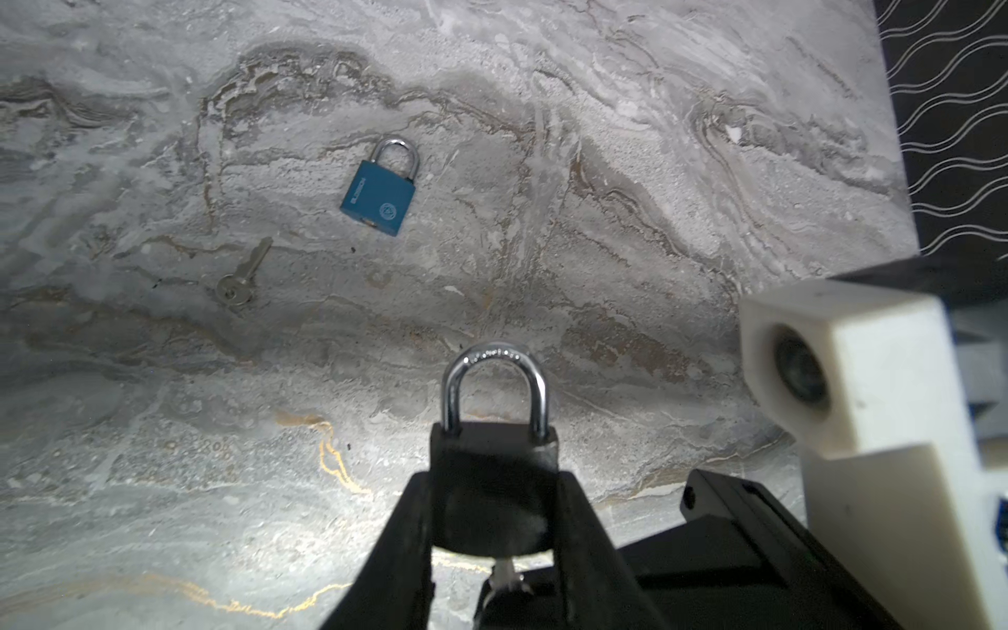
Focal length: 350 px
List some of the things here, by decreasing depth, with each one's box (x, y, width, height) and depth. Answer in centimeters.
- blue padlock: [341, 136, 78, 100], 22.6 cm
- metal key: [215, 237, 57, 69], 20.5 cm

